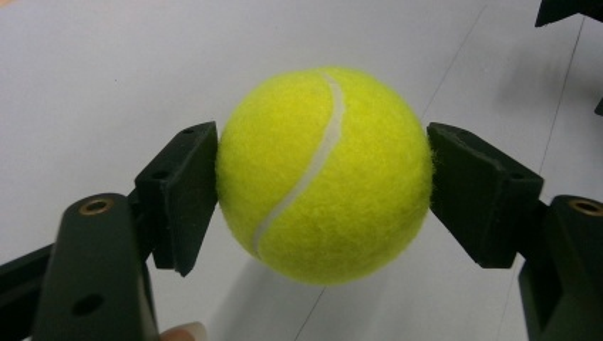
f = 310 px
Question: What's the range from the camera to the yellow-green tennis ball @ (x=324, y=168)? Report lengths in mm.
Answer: 68 mm or so.

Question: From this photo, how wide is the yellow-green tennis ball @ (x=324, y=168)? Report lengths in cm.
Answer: Around 6 cm across.

